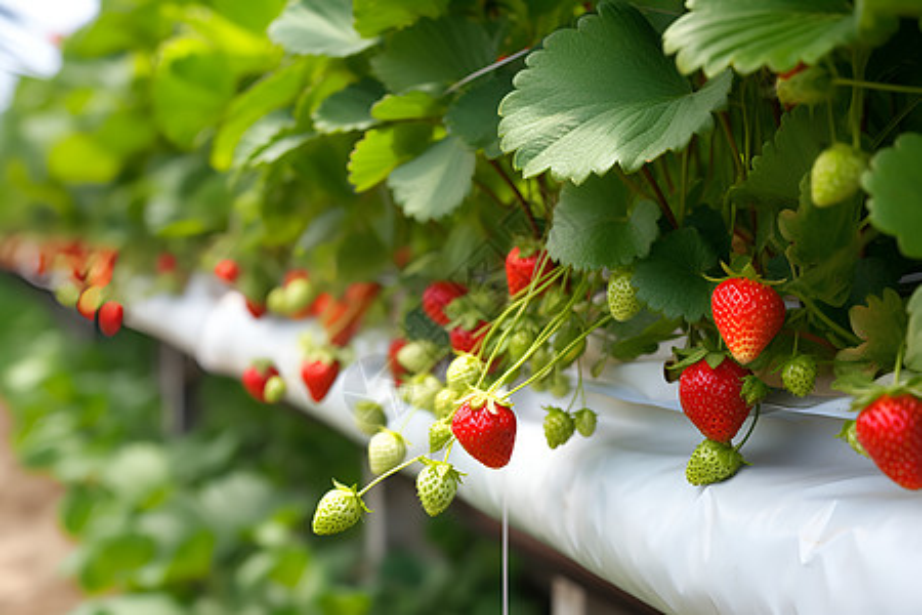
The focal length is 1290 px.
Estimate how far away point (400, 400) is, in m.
0.840
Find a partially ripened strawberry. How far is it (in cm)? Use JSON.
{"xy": [746, 316], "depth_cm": 57.7}
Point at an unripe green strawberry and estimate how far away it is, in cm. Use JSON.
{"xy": [836, 175], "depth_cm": 51.3}
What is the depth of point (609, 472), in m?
0.729
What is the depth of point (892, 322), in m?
0.578
